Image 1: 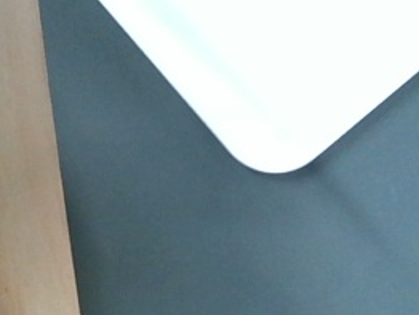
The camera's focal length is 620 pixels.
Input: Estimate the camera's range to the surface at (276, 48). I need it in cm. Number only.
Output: 35.7
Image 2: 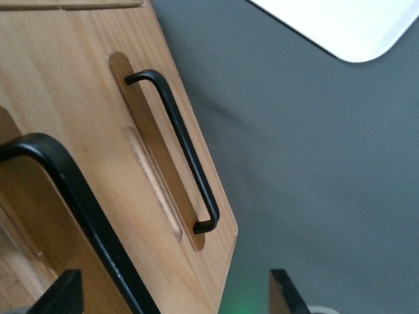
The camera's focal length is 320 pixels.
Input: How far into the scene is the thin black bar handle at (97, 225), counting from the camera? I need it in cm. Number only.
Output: 14.9
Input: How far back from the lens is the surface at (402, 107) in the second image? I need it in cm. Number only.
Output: 35.3
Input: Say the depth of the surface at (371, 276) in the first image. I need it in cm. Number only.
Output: 36.7
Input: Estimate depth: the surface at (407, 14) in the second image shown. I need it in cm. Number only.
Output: 31.4
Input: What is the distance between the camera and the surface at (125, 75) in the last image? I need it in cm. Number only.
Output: 27.2
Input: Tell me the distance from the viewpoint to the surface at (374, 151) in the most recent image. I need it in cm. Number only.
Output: 38.0
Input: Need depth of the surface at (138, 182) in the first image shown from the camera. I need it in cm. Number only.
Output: 40.2
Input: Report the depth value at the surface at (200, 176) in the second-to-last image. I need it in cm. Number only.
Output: 38.8
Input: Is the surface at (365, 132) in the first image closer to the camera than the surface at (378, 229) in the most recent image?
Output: yes
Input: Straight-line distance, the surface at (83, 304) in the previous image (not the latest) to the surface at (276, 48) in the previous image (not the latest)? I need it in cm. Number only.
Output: 22.3
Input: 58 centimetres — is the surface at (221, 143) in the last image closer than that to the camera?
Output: yes
